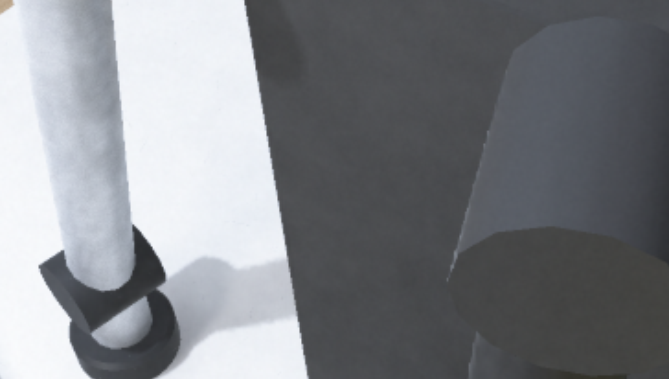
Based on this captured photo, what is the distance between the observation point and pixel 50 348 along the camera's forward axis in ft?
3.791

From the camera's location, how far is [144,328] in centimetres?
110.8

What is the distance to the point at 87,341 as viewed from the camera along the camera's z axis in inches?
43.92

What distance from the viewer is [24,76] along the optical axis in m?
1.349
